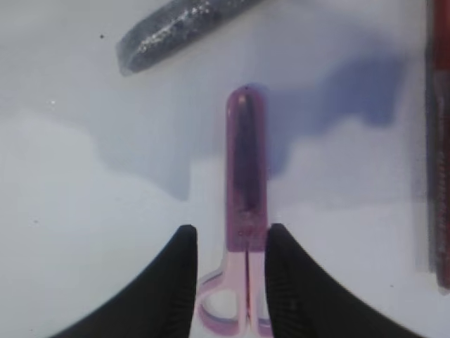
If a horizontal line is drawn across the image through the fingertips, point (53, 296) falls below it.
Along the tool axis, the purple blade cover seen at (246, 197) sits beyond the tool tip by 3cm.
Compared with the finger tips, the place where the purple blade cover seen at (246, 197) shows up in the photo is higher.
